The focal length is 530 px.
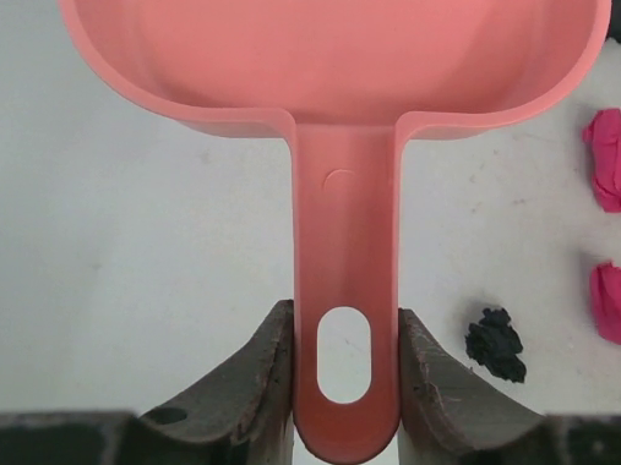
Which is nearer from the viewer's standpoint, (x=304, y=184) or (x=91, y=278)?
(x=304, y=184)

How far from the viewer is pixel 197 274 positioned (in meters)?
0.32

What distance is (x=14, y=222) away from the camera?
0.33 metres

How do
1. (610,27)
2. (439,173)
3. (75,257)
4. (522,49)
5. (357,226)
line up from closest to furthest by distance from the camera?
1. (357,226)
2. (522,49)
3. (75,257)
4. (439,173)
5. (610,27)

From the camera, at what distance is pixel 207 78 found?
0.513ft

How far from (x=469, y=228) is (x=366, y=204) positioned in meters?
0.22

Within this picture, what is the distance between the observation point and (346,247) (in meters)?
0.13

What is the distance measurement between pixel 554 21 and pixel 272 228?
21.1 centimetres

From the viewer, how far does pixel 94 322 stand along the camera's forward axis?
30.8 cm

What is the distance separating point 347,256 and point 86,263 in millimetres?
237

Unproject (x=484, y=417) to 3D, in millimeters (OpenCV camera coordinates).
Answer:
(26, 28, 76)

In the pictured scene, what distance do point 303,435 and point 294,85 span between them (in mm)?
97

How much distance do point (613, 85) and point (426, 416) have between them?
1.211 ft

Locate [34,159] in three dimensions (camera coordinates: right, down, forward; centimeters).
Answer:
(-16.7, -4.4, 33.9)

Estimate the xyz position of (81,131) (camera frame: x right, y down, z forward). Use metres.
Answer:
(-0.142, -0.063, 0.346)

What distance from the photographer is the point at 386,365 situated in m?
0.13

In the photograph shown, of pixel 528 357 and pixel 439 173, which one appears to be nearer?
pixel 528 357

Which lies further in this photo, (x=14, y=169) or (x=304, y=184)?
(x=14, y=169)

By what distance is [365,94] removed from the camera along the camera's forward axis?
155 mm

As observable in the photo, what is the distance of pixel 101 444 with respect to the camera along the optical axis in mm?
40

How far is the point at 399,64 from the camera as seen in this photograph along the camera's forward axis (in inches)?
6.07

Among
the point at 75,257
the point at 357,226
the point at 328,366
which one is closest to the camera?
the point at 357,226
